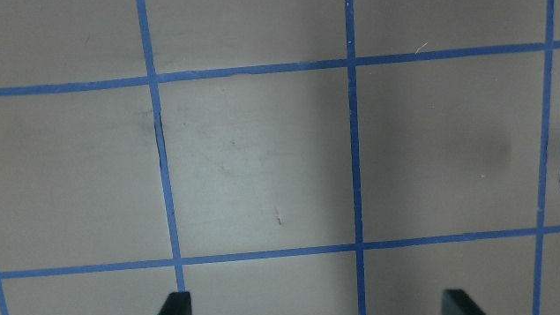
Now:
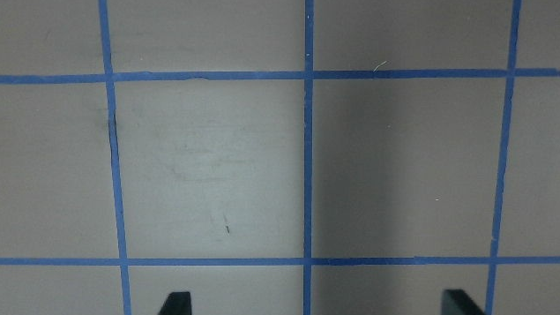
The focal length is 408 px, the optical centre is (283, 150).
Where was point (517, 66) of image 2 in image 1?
[554, 39]
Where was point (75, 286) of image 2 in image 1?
[130, 290]
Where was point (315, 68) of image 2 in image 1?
[357, 55]
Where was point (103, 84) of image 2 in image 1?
[147, 86]
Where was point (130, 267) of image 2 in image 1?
[184, 267]
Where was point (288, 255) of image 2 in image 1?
[340, 242]
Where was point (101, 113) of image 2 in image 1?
[147, 116]
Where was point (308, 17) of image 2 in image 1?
[347, 4]
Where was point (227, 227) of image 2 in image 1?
[278, 219]
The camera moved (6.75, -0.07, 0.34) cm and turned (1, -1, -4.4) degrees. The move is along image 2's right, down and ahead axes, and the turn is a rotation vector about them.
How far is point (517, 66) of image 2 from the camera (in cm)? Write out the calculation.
Same point in image 1: (554, 39)
Lens distortion: small
Without the rotation = (554, 39) rotated by (-1, 1, 4.4) degrees = (571, 67)
Shift in x = 571 - 517 = 54 px
Pixels from centre = 571 - 283 = 288 px
Depth = (focal length × move right - pixels from centre × move ahead) / shift = (408 × 6.75 - 288 × 0.34) / 54 = (2754 - 97.92) / 54 = 2656.08 / 54 = 49.2 cm
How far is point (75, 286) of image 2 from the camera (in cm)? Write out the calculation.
Same point in image 1: (130, 290)
Lens distortion: small
Without the rotation = (130, 290) rotated by (-1, 1, 4.4) degrees = (127, 285)
Shift in x = 127 - 75 = 52 px
Pixels from centre = 127 - 283 = -156 px
Depth = (focal length × move right - pixels from centre × move ahead) / shift = (408 × 6.75 - (-156) × 0.34) / 52 = (2754 - (-53.04)) / 52 = 2807.04 / 52 = 54.0 cm
